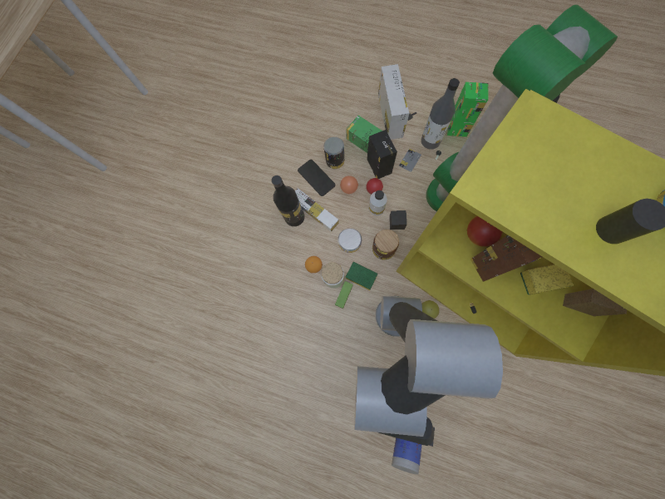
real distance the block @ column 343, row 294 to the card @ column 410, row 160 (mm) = 580
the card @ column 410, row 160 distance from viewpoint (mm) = 1240
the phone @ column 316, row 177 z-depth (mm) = 1236
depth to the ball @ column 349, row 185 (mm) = 1160
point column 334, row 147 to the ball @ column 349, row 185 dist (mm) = 142
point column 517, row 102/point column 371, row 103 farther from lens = point column 371, row 103
